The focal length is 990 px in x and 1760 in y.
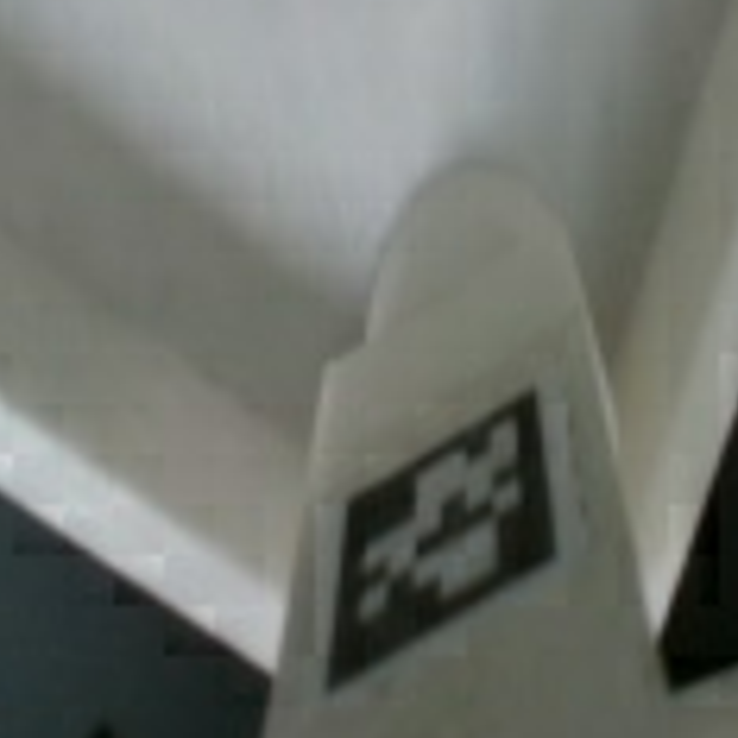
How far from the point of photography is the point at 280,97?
144mm

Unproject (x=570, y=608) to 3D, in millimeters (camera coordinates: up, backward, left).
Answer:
(-10, -76, -15)

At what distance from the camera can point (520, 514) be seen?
0.282 feet

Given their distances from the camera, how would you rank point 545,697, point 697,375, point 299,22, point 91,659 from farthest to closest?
point 91,659, point 299,22, point 697,375, point 545,697

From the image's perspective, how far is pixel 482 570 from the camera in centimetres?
8.3

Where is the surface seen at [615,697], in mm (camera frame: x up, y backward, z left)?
(-13, -68, -17)

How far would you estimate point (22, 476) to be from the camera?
0.13m

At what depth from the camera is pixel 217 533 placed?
0.439ft

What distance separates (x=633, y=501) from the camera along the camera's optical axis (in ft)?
0.42

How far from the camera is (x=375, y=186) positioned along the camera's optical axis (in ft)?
0.48

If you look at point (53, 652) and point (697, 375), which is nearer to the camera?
point (697, 375)

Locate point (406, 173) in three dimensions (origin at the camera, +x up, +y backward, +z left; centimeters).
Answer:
(1.6, -14.5, -0.5)

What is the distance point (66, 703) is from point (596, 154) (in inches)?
3.87

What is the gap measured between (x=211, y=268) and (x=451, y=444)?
61 millimetres

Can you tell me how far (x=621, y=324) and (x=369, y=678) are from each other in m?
0.08

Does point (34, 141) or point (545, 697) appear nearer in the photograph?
point (545, 697)

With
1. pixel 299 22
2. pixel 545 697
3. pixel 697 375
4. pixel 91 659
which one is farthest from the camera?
pixel 91 659

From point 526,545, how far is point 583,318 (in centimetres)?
2.8

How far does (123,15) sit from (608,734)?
101 mm

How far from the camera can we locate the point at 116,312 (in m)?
0.15

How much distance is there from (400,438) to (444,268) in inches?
1.61

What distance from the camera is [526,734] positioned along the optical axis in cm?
6.9

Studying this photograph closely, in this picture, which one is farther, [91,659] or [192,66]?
[91,659]
